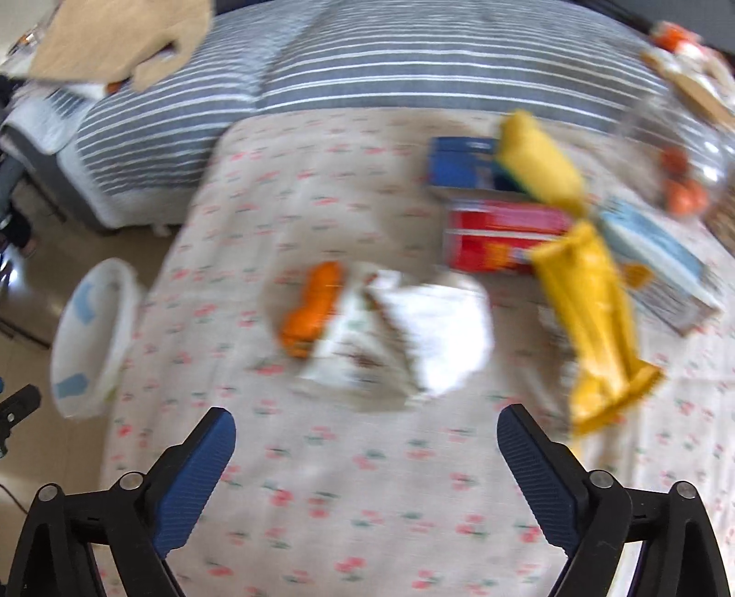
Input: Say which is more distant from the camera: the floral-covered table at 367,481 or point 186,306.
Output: point 186,306
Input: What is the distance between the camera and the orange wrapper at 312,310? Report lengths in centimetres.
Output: 20.5 centimetres
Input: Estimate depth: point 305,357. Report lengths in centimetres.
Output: 21.4 centimetres
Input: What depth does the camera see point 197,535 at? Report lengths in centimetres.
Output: 15.7 centimetres
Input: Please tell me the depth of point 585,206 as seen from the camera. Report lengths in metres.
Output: 0.213 metres
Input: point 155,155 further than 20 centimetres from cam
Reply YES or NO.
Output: YES
